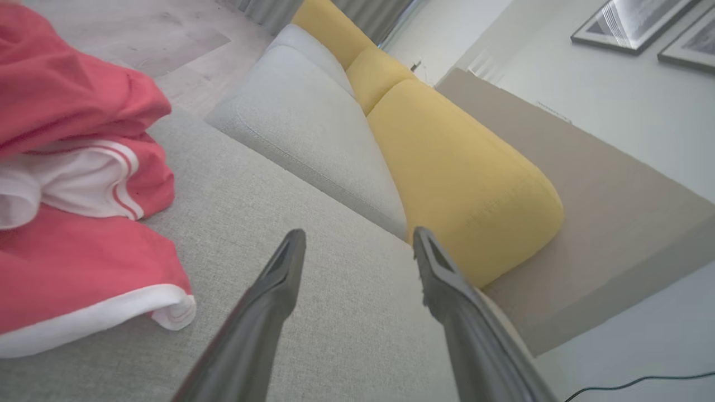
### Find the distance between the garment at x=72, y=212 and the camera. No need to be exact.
16cm.

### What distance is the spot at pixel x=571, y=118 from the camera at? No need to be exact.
122cm.

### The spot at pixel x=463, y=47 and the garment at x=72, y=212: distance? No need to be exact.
209cm.

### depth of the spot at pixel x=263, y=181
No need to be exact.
36cm.

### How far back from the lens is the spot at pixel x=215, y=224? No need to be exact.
25cm.

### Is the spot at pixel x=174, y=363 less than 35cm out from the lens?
Yes.

